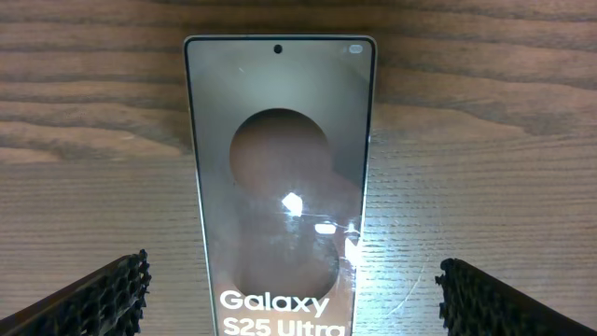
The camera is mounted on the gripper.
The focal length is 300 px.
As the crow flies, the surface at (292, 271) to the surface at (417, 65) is 11.2 centimeters.
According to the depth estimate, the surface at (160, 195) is 15.0 centimeters from the camera.
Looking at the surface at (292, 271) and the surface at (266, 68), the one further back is the surface at (292, 271).
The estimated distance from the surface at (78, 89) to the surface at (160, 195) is 5.9 centimeters.
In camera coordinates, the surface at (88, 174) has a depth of 14.7 centimeters.
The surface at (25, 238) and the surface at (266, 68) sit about 15.7 centimeters from each other.
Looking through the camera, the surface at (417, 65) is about 12.9 centimeters away.
